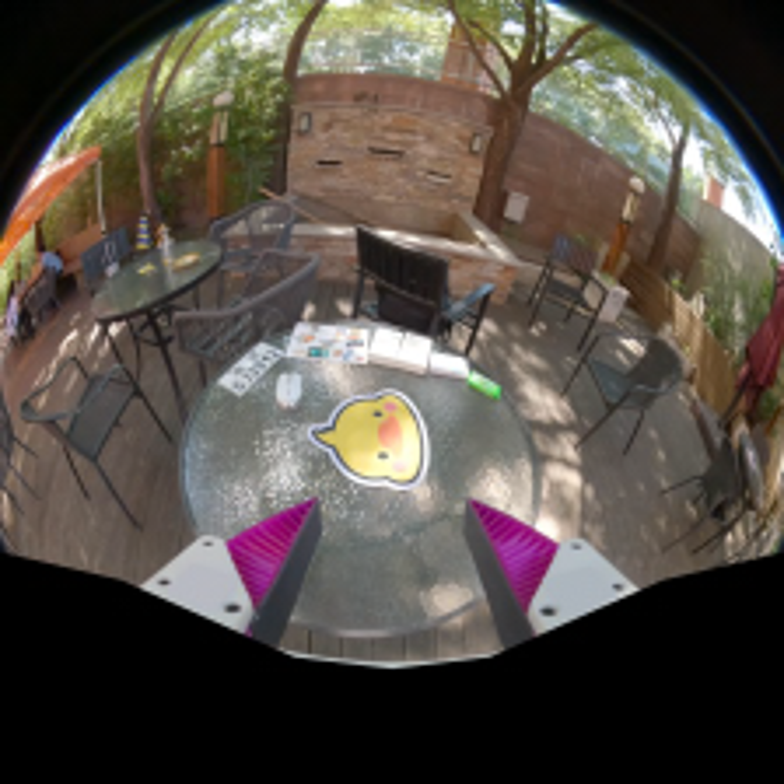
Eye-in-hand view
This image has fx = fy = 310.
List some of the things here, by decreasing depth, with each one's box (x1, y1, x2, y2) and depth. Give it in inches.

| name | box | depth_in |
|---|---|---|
| black metal chair | [528, 234, 606, 350] | 86.2 |
| gray wicker chair | [210, 200, 294, 304] | 83.8 |
| black metal chair | [354, 228, 494, 354] | 48.2 |
| gray wicker chair | [175, 252, 318, 382] | 34.8 |
| open book | [368, 329, 434, 374] | 31.0 |
| green packet | [466, 371, 500, 399] | 30.2 |
| white computer mouse | [276, 374, 301, 410] | 25.4 |
| round glass table | [178, 357, 539, 637] | 17.4 |

